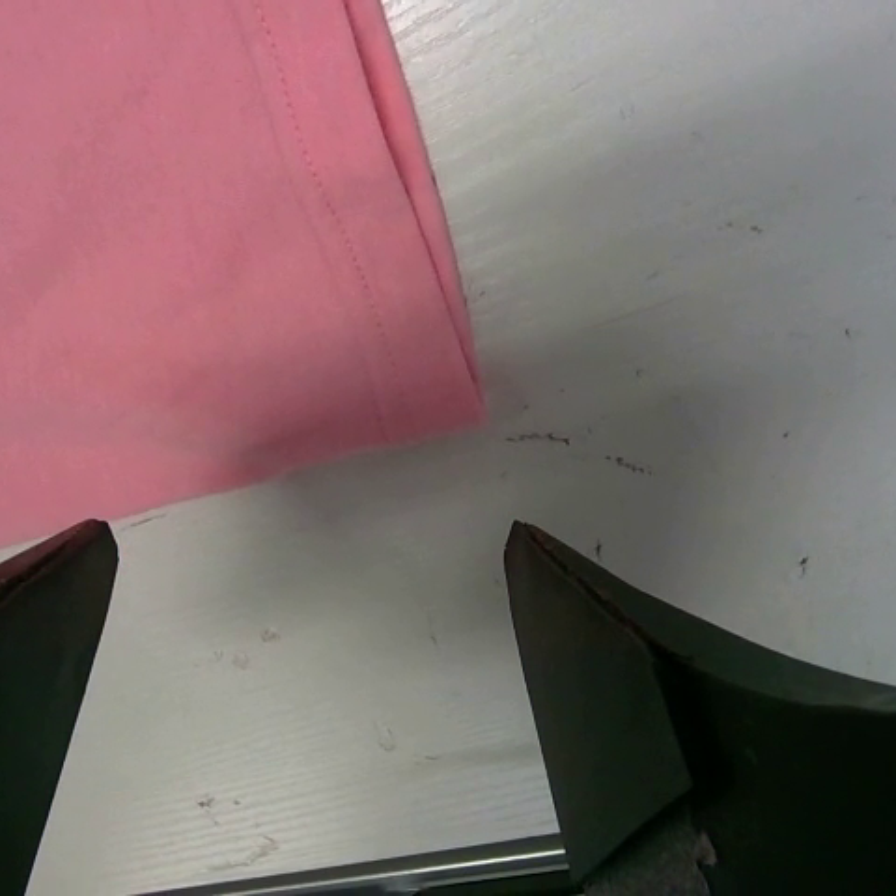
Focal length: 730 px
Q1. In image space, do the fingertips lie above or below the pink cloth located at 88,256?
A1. below

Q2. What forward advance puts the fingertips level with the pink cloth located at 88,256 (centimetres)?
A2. approx. 7.0 cm

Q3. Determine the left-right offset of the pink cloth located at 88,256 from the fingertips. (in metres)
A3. 0.056 m to the left

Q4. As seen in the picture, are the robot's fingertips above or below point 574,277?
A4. below

